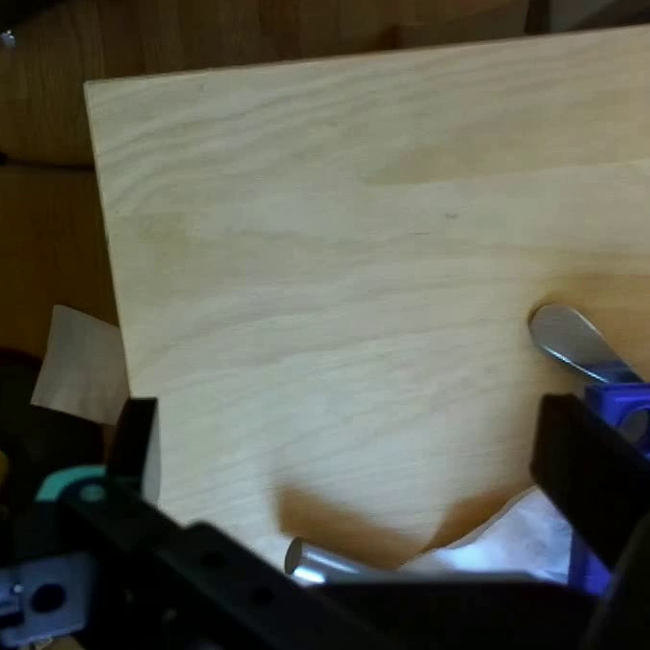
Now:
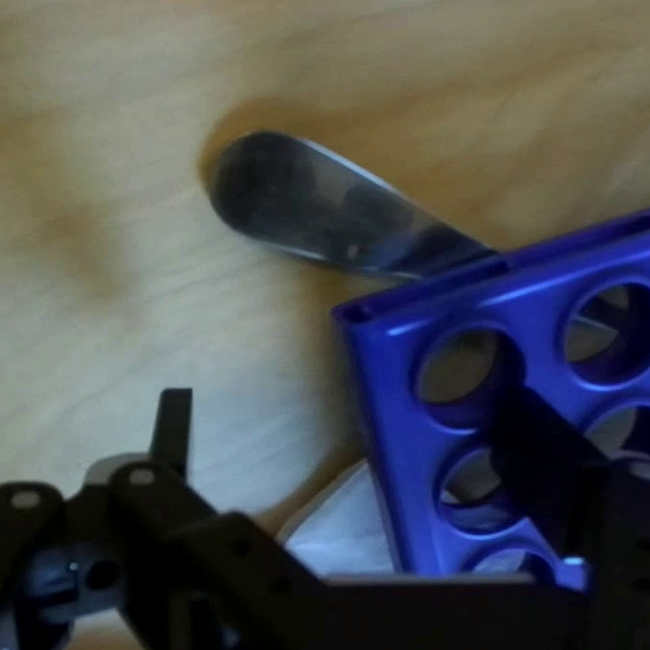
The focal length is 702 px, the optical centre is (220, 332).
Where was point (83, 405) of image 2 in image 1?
[468, 397]
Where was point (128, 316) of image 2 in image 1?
[506, 361]
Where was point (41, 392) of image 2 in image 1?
[454, 385]
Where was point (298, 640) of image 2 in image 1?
on the gripper
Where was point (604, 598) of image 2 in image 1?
on the gripper
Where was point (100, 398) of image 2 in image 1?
[476, 396]
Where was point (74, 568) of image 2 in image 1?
on the gripper
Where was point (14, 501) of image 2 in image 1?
on the gripper
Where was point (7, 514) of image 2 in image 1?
on the gripper
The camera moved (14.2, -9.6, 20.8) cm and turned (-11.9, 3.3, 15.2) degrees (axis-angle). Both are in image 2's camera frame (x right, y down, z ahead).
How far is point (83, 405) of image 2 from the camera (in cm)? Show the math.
In image 1: (468, 397)
Lens distortion: small
With the camera's turn undone = (468, 397) rotated by (11.9, -3.3, -15.2) degrees = (415, 191)
Shift in x = 415 - 83 = 332 px
Pixels from centre = 415 - 220 = 195 px
Depth = (focal length * move right - pixels from centre * move ahead) / shift = (702 * 14.2 - 195 * 20.8) / 332 = (9968.4 - 4056) / 332 = 5912.4 / 332 = 17.8 cm
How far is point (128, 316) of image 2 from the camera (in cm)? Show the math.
In image 1: (506, 361)
Lens distortion: small
With the camera's turn undone = (506, 361) rotated by (11.9, -3.3, -15.2) degrees = (445, 145)
Shift in x = 445 - 128 = 317 px
Pixels from centre = 445 - 220 = 225 px
Depth = (focal length * move right - pixels from centre * move ahead) / shift = (702 * 14.2 - 225 * 20.8) / 317 = (9968.4 - 4680) / 317 = 5288.4 / 317 = 16.7 cm
